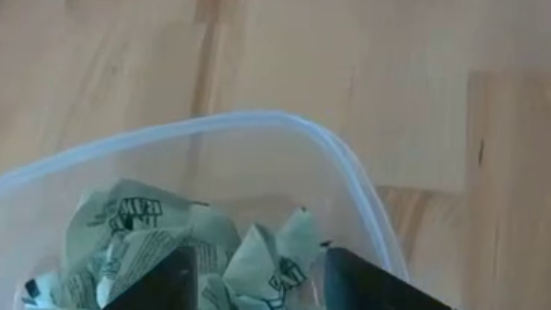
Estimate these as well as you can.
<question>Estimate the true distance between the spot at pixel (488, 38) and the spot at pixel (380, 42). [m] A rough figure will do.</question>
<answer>0.04 m</answer>
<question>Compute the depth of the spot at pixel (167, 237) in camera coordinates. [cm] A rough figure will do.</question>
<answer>15 cm</answer>
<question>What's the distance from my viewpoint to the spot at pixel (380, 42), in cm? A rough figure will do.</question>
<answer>20 cm</answer>
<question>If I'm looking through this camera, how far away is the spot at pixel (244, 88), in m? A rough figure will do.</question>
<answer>0.20 m</answer>
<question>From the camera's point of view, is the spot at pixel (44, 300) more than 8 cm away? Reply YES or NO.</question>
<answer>YES</answer>
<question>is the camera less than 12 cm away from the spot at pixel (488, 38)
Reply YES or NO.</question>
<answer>NO</answer>
